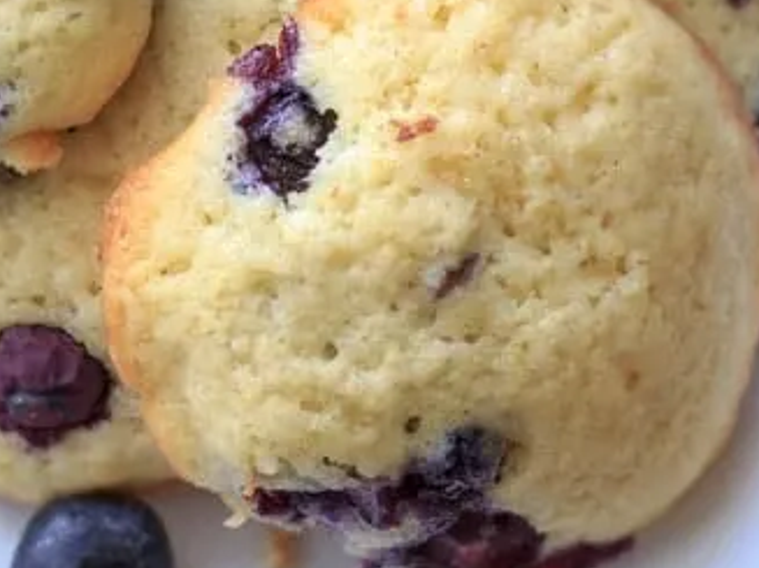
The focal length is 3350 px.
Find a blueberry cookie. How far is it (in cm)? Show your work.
Location: (453, 270)
Opposite edges: (244, 513), (669, 19)
Size in the image = √((669 - 244)² + (513 - 19)²) = 652 px
Real size ≈ 5.6 cm
Depth = focal length × real size / size in the image = 3350 × 5.6 / 652 = 28.8 cm
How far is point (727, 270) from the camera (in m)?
0.300
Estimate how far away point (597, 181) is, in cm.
29.0
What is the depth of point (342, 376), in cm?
28.8
